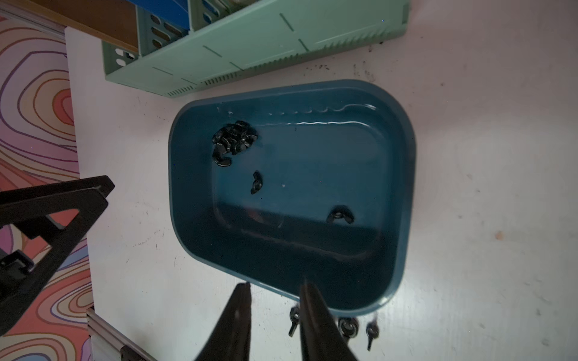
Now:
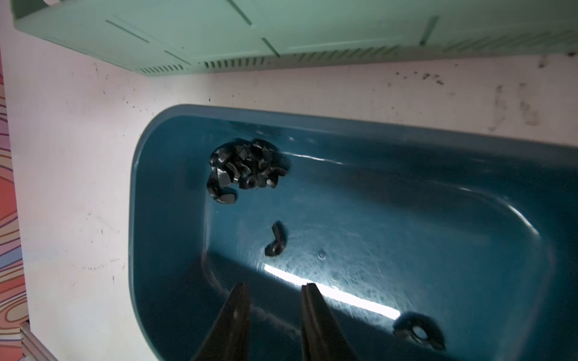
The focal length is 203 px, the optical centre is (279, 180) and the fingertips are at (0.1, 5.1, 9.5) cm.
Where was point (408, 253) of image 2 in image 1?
[327, 169]
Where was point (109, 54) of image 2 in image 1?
[150, 86]
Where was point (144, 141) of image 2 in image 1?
[173, 129]
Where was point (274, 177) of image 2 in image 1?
[250, 141]
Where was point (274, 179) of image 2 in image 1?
[250, 142]
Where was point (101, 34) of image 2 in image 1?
[149, 75]
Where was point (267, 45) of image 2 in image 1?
[234, 65]
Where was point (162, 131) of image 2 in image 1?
[183, 121]
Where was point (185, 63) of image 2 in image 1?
[194, 84]
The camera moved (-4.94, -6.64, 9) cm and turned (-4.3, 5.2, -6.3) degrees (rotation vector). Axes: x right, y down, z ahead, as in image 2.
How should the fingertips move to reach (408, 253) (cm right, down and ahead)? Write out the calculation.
Match in image 1: (327, 169)
Lens distortion: small
With the camera's turn undone = (327, 169) rotated by (4.3, -5.2, 6.3) degrees = (310, 158)
Parallax in x = 310 - 408 = -98 px
Pixels from centre = 310 - 279 = 31 px
Depth = (focal length * move right - pixels from centre * move ahead) / parallax = (203 * (-4.94) - 31 * 9) / (-98) = (-1002.82 - 279) / (-98) = -1281.82 / (-98) = 13.1 cm
Right of the camera ≈ 8.4 cm
Down from the camera ≈ 4.4 cm
From the fingertips = (right, down, depth) - fingertips = (8.4, 4.4, 13.1) - (0.1, 5.1, 9.5) = (8.3, -0.7, 3.6) cm
Would the fingertips close on that exact spot? no
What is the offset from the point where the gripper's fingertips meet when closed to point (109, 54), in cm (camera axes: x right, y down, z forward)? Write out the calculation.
Match in image 1: (150, 86)
Lens distortion: small
With the camera's turn undone = (150, 86) rotated by (4.3, -5.2, 6.3) degrees = (130, 43)
Parallax in x = 130 - 109 = 21 px
Pixels from centre = 130 - 279 = -149 px
Depth = (focal length * move right - pixels from centre * move ahead) / parallax = (203 * (-4.94) - (-149) * 9) / 21 = (-1002.82 - (-1341)) / 21 = 338.18 / 21 = 16.1 cm
Right of the camera ≈ -13.5 cm
Down from the camera ≈ -9.4 cm
From the fingertips = (right, down, depth) - fingertips = (-13.5, -9.4, 16.1) - (0.1, 5.1, 9.5) = (-13.6, -14.5, 6.6) cm
Would the fingertips close on that exact spot? no
